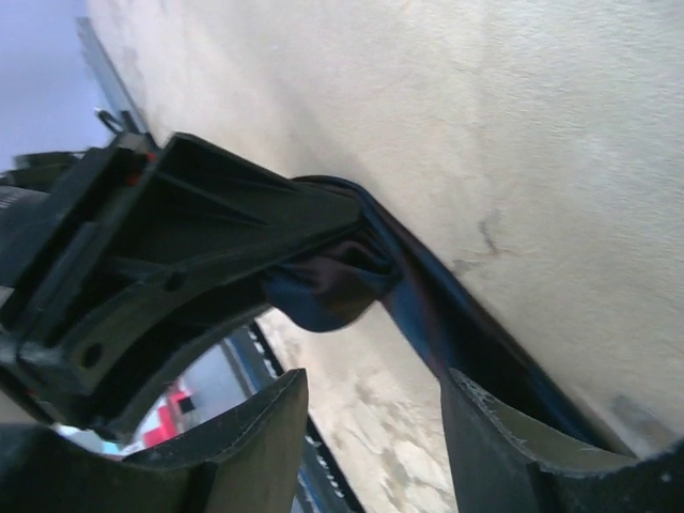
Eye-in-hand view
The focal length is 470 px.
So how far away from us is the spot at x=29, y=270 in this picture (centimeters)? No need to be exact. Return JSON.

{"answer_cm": 14}

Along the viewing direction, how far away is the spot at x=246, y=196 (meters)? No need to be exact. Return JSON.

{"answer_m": 0.19}

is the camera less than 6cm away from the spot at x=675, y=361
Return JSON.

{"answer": false}

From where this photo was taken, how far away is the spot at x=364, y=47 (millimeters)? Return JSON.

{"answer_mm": 178}

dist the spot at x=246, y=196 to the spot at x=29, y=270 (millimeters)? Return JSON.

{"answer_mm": 79}

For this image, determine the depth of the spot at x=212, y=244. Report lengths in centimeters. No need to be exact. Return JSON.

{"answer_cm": 18}

